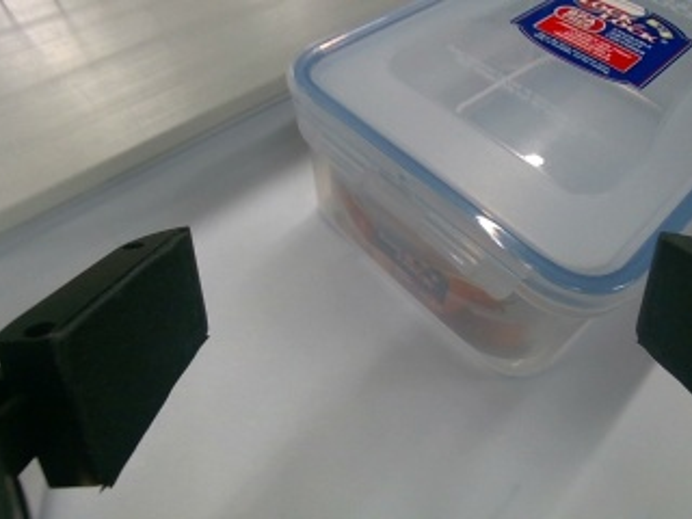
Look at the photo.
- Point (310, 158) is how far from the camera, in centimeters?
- 22.1 cm.
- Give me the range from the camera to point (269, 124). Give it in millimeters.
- 234 mm.
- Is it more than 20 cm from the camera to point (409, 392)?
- No.
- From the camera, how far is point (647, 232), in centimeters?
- 11.5 cm.
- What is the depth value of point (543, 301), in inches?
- 4.4 in.
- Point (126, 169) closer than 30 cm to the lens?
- Yes.
